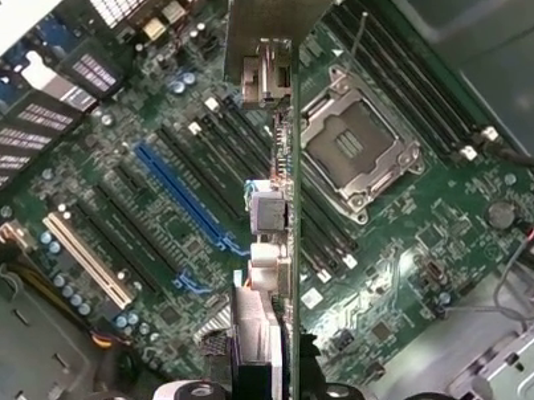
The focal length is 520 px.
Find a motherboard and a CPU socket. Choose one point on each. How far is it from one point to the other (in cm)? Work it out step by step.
Motherboard: pixel (129, 212), depth ≈ 37.8 cm
CPU socket: pixel (358, 150), depth ≈ 38.2 cm
Difference across the image ≈ 17.3 cm
Depth difference = 38.2 - 37.8 = 0.4 cm
Distance = √(difference across the image² + depth difference²) = √(17.3² + 0.4²) = 17.3 cm
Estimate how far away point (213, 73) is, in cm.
38.0
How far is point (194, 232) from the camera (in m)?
0.384
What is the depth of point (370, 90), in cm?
38.0
